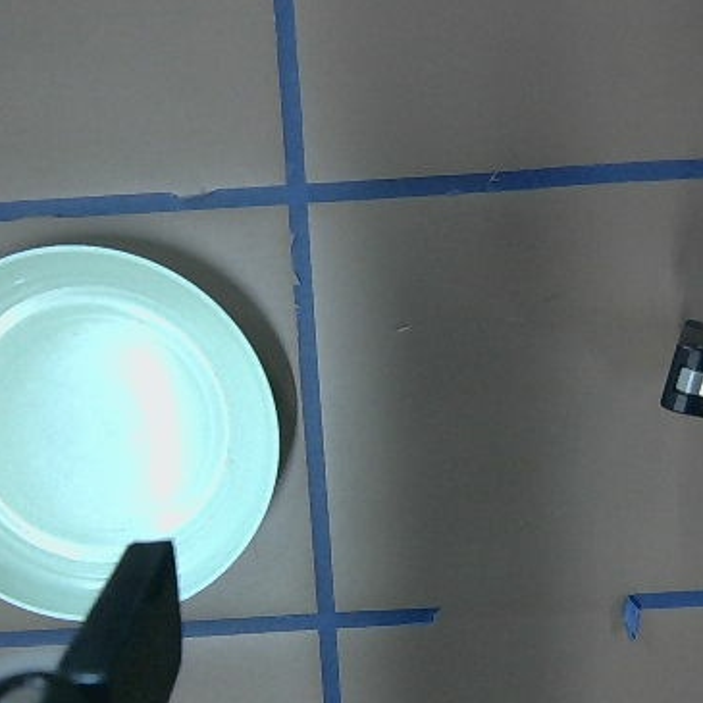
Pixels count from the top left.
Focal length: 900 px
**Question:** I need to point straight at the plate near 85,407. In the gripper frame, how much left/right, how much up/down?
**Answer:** Left 17.5 centimetres / down 5.9 centimetres.

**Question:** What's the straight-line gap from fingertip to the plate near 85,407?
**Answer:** 35.8 centimetres.

